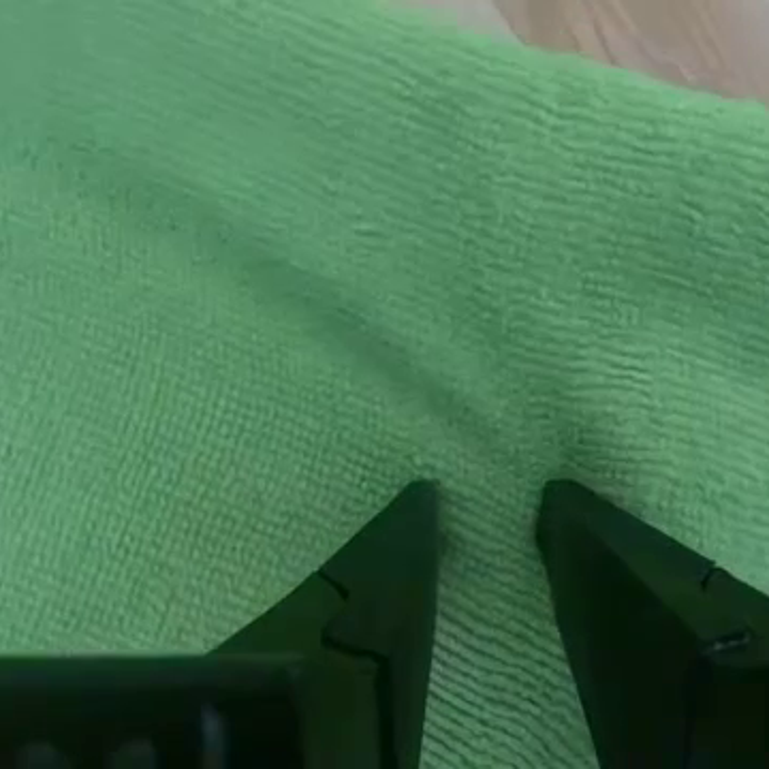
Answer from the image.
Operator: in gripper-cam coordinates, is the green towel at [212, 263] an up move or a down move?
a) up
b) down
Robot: a
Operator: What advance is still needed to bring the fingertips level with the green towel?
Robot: 18 mm
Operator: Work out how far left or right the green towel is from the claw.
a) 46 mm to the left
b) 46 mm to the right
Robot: a
